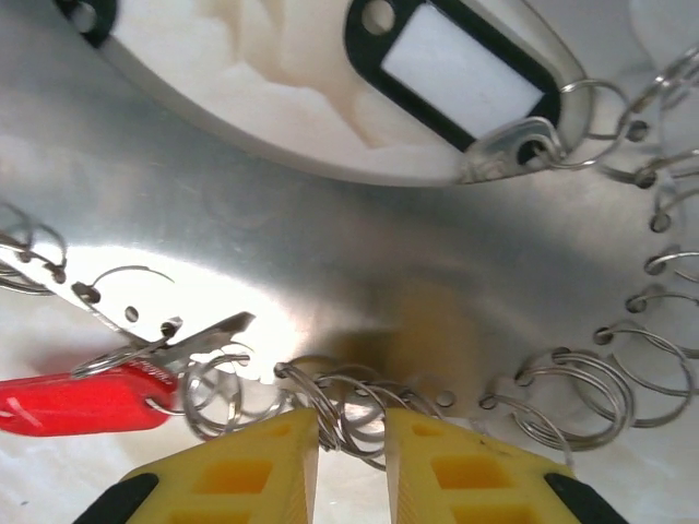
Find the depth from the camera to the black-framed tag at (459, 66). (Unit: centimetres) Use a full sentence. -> The estimated depth of the black-framed tag at (459, 66) from the camera is 8.6 centimetres.
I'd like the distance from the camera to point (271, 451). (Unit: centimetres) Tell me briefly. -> The camera is separated from point (271, 451) by 7.1 centimetres.
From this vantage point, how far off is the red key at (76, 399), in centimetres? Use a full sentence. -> From the lens, the red key at (76, 399) is about 10.7 centimetres away.
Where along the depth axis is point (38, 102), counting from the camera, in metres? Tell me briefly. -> The camera is separated from point (38, 102) by 0.097 metres.
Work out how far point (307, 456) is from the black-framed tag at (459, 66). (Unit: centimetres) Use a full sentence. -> The straight-line distance between point (307, 456) and the black-framed tag at (459, 66) is 8.1 centimetres.
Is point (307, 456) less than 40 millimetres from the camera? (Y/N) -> N
